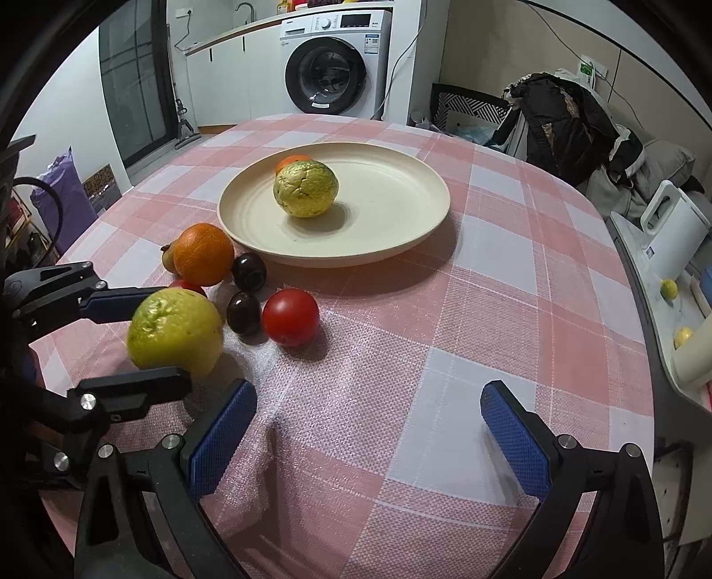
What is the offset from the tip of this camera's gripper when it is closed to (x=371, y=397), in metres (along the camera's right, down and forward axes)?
(0.001, 0.013, 0.015)

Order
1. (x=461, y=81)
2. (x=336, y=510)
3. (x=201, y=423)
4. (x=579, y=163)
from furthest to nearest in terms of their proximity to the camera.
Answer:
(x=461, y=81)
(x=579, y=163)
(x=336, y=510)
(x=201, y=423)

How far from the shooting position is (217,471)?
6.5 centimetres

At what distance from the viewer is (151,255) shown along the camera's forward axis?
0.202 metres

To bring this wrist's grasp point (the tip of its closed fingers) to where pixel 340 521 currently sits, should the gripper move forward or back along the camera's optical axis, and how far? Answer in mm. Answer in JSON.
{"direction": "back", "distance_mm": 26}

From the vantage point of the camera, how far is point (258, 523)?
0.097 m

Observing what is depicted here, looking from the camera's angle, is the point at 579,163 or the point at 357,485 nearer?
the point at 357,485

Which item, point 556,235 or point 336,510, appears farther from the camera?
point 556,235

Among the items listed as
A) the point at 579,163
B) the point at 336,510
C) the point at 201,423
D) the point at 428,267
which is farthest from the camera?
the point at 579,163

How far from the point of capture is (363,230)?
222 mm

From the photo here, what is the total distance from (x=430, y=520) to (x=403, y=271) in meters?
0.167

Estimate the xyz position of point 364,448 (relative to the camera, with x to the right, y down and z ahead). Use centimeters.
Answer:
(-0.2, 7.2, 12.7)

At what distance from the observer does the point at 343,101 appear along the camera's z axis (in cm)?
118.7

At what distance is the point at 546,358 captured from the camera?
0.534 feet

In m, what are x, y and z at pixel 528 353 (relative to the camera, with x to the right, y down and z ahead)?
(0.111, 0.032, 0.165)

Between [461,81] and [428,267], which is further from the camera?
[461,81]

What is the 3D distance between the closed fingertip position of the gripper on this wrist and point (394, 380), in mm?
26

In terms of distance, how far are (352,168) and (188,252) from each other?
8.51 inches

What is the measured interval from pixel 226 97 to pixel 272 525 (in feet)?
8.355

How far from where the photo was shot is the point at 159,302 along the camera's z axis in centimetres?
9.5

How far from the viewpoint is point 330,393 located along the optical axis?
145mm

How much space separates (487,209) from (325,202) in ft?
0.583

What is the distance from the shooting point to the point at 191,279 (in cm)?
14.8

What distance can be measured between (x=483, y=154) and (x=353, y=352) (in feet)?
1.369

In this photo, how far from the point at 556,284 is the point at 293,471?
0.253m

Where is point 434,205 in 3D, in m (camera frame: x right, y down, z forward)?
(0.061, -0.094, 0.234)

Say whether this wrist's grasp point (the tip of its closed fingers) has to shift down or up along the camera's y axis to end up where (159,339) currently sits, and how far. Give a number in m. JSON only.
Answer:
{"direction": "up", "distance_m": 0.023}
